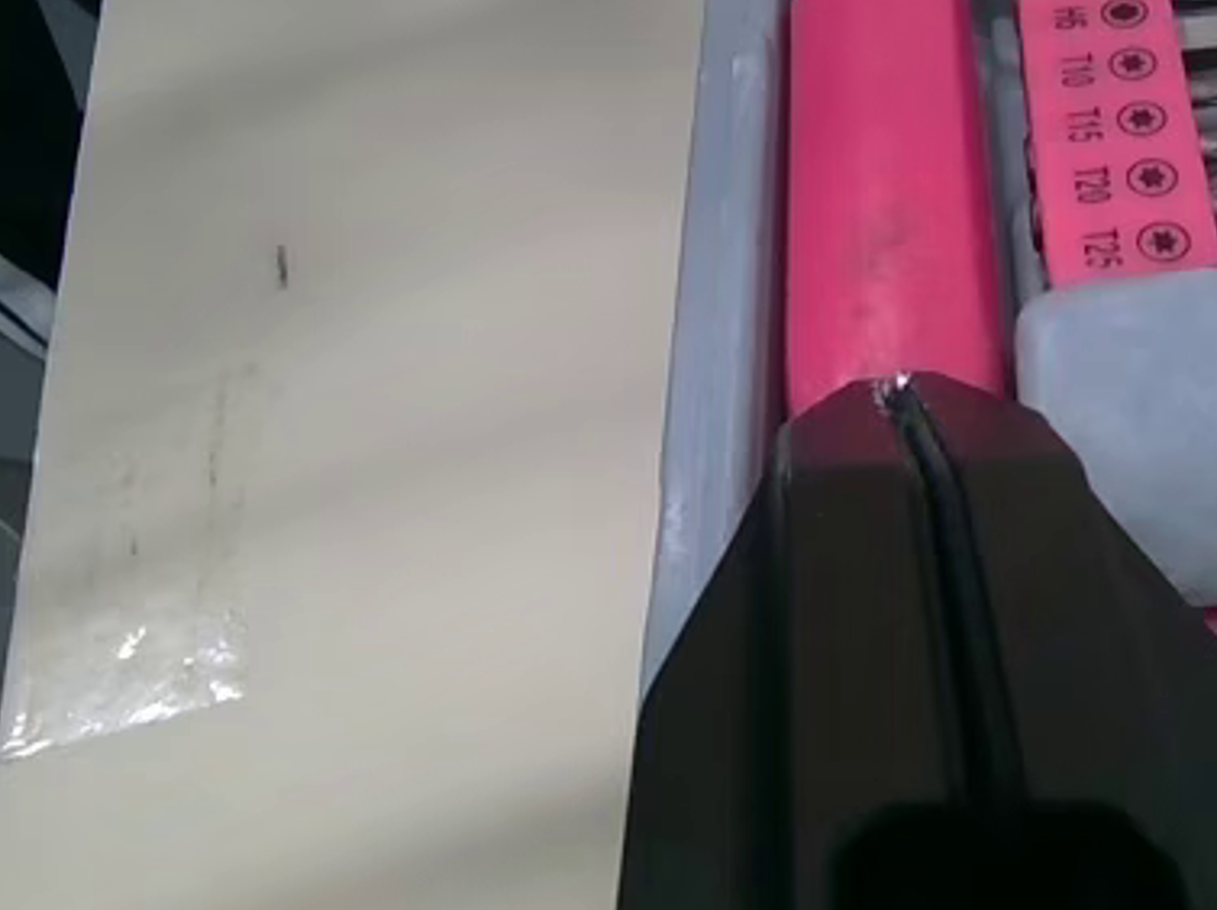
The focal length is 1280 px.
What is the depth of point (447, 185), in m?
0.17
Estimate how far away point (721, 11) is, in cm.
14.7
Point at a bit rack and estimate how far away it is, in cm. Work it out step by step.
Position in the image: (1118, 117)
Edge pixels: (1030, 120), (1191, 99)
Size in pixels = √((1191 - 1030)² + (120 - 99)²) = 162 px
Physical size ≈ 1.6 cm
Depth = focal length × physical size / size in pixels = 1280 × 1.6 / 162 = 12.6 cm
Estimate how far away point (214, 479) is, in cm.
14.8
